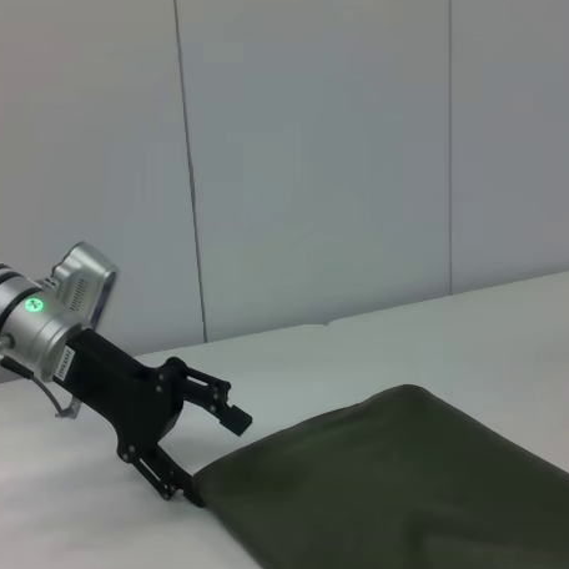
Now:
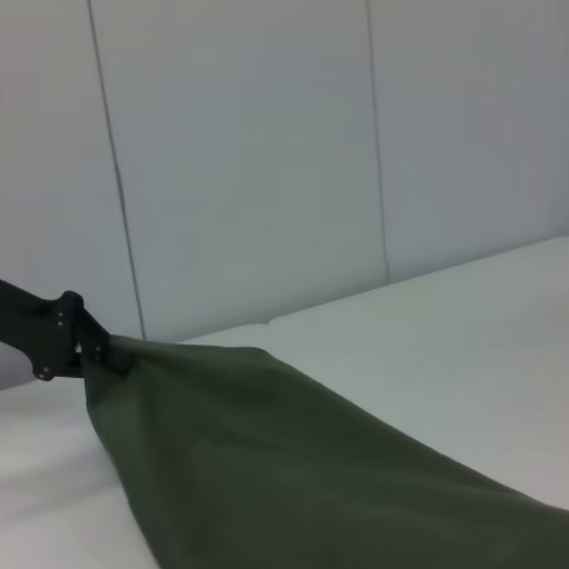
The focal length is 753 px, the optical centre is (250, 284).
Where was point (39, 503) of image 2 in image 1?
[102, 487]
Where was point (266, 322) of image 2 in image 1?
[325, 323]
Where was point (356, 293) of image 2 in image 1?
[417, 301]
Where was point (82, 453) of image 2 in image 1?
hidden
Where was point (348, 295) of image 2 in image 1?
[409, 302]
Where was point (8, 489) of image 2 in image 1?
[73, 471]
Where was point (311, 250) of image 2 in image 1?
[374, 255]
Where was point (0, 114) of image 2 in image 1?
[81, 108]
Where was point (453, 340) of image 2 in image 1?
[517, 354]
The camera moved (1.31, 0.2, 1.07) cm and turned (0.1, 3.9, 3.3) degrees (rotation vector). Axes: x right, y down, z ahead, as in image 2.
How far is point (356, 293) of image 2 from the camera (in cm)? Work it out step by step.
Match in image 1: (417, 301)
Lens distortion: small
Without the rotation = (417, 301) rotated by (-0.1, -3.9, -3.3) degrees = (365, 294)
Parallax in x = 365 - 356 = 9 px, too small to triangulate
Estimated depth ≈ 110.9 cm
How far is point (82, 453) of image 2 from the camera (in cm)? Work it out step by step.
Match in image 1: hidden, so can't triangulate
Estimated depth ≈ 67.5 cm
